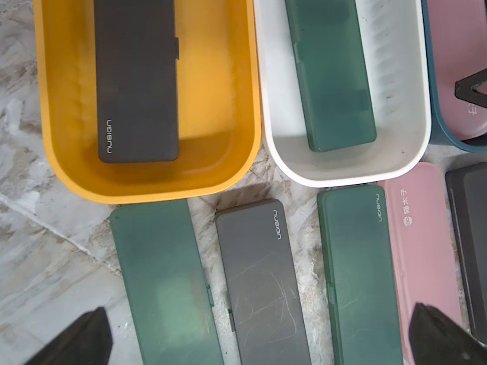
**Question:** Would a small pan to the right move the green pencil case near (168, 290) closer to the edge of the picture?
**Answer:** Yes.

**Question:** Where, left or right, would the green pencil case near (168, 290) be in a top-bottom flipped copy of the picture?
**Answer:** Left.

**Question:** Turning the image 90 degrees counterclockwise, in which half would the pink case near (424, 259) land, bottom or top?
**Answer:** Top.

